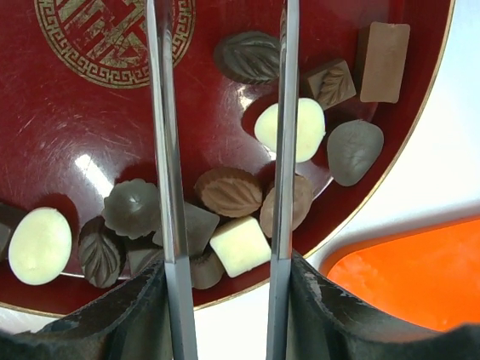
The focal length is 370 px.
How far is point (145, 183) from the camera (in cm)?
17.6
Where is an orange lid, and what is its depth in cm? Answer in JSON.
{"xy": [479, 270], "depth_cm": 25.1}
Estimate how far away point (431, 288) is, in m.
0.250
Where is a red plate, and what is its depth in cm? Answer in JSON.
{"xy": [8, 93], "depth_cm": 16.9}
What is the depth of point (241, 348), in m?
0.245
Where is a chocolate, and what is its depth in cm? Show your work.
Position in the image: (382, 37)
Edge pixels: (375, 101), (385, 24)
Span in the image = √((385 − 375)² + (101 − 24)²) = 78 px
True span ≈ 3.5 cm
Depth = focal length × true span ÷ span in the image = 370 × 3.5 ÷ 78 = 16.6 cm
